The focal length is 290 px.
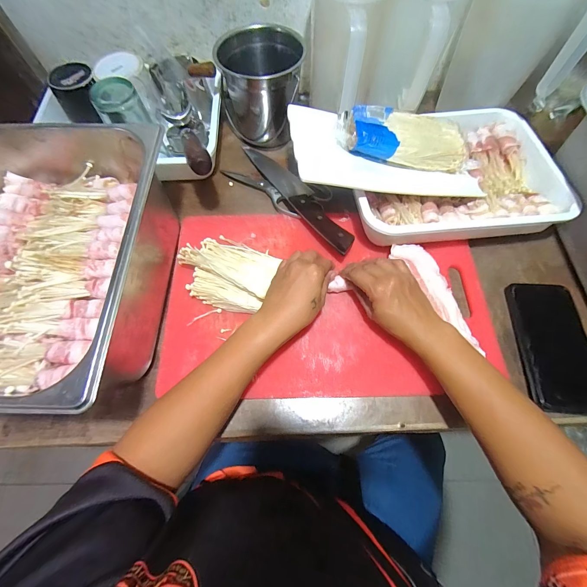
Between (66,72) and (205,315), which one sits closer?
(205,315)

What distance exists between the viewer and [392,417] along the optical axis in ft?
1.137

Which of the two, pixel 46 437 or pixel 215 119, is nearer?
pixel 46 437

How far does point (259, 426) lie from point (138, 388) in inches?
6.56

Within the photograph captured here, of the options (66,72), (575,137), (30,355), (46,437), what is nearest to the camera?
(30,355)

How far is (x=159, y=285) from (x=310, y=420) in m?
0.259

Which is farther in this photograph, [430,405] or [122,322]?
[430,405]

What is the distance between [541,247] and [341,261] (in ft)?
0.964

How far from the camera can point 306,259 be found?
343 mm

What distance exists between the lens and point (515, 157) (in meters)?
0.454

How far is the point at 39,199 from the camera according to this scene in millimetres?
368

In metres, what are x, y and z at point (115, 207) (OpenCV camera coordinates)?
(-0.224, -0.109, 0.361)

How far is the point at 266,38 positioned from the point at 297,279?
0.388m

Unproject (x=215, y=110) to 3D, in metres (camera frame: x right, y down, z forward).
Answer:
(-0.127, -0.300, 0.468)

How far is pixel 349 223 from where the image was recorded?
1.458 feet

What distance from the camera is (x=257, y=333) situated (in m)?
0.303

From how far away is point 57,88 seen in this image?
46.2cm

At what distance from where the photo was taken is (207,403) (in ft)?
0.917

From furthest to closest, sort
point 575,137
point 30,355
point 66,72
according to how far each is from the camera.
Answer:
1. point 66,72
2. point 575,137
3. point 30,355

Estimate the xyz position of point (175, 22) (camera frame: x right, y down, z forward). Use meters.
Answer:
(-0.191, -0.441, 0.465)

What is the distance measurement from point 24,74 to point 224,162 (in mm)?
346

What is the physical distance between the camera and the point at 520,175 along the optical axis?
446 mm

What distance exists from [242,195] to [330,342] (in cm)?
28.3
